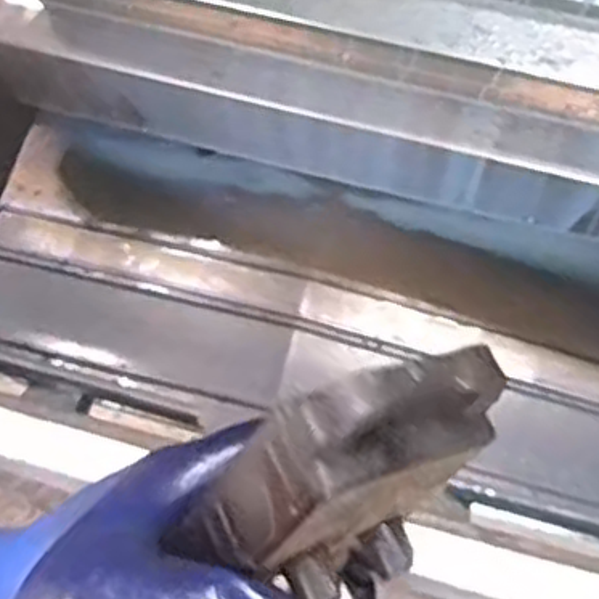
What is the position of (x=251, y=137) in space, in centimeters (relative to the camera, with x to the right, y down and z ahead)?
(-5.3, -18.1, 106.1)

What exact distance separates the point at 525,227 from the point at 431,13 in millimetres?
317

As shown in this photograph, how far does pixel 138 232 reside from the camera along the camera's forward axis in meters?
1.223

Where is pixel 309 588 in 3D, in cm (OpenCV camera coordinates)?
(0.3, 8.8, 31.3)

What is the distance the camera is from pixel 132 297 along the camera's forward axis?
3.943ft

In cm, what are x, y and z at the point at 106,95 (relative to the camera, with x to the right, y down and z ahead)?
(-21.8, -23.2, 107.6)

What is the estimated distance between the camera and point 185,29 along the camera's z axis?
0.984m

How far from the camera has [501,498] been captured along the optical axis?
931 millimetres

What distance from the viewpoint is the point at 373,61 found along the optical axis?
94.3 centimetres

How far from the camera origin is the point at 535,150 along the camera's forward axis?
3.174 feet

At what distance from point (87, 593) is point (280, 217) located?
0.879 m

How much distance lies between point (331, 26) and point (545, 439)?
1.857 ft

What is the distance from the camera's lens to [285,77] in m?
0.998

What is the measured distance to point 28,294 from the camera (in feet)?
4.012

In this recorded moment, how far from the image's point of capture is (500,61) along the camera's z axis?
89.5 cm
